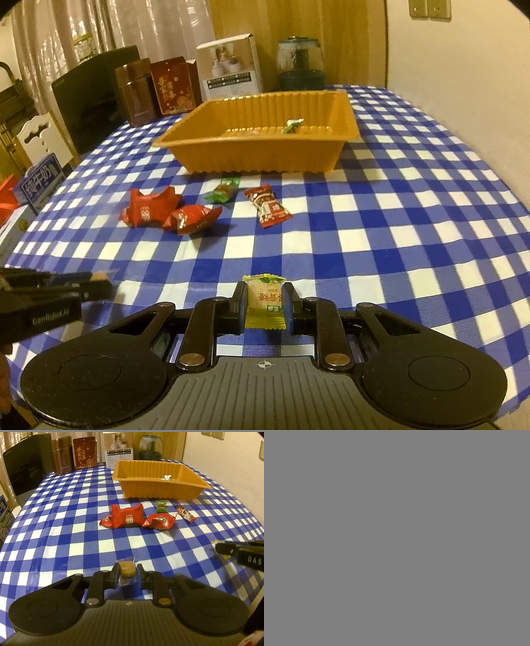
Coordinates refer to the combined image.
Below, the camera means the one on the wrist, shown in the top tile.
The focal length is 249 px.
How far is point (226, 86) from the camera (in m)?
0.524
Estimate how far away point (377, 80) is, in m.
0.608
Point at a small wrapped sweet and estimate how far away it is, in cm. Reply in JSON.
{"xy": [293, 125], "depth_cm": 36.1}
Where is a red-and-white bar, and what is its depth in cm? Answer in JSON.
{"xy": [268, 206], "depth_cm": 25.5}
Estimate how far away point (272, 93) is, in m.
0.403
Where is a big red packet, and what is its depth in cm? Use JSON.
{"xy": [145, 206], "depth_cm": 26.2}
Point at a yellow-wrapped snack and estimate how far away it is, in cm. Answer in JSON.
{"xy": [265, 299], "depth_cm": 12.7}
